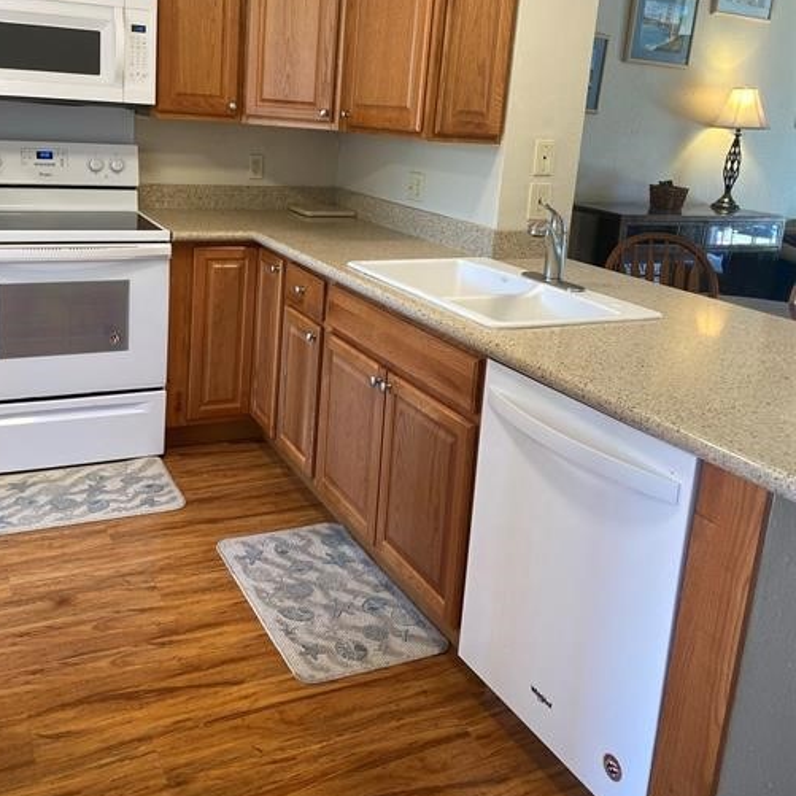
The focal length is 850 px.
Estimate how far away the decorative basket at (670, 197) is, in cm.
455.5
